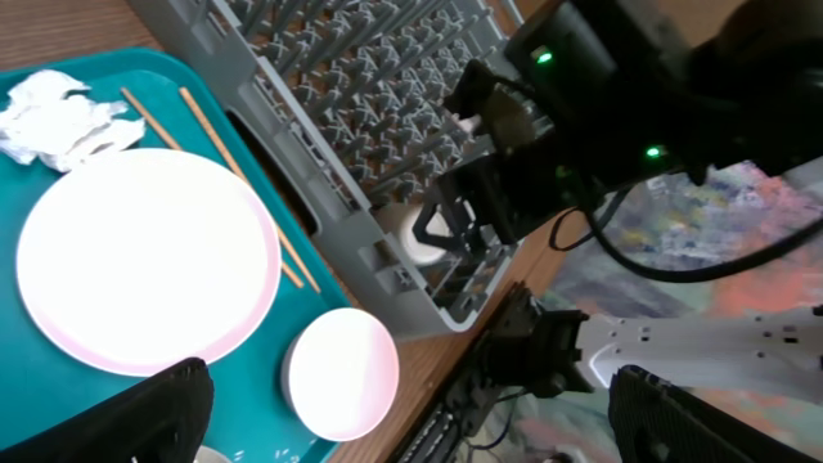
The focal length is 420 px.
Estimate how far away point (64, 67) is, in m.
0.333
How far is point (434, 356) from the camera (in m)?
0.525
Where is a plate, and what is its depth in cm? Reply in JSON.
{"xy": [149, 245], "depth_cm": 35.0}
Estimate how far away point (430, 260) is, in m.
0.423
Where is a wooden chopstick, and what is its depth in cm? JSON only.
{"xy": [184, 90], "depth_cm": 39.7}
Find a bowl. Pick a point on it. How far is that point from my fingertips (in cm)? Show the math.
Where the fingertips would meet: at (408, 381), depth ≈ 9.5 cm
Bowl: at (341, 362), depth ≈ 39.8 cm
Ahead = object depth - fingertip depth = 39.8 - 9.5 = 30.3 cm
Right of the fingertips ≈ -6.7 cm
Down from the fingertips ≈ 8.9 cm
Distance = √(ahead² + right² + down²) = √(30.3² + (-6.7)² + 8.9²) = 32.3 cm
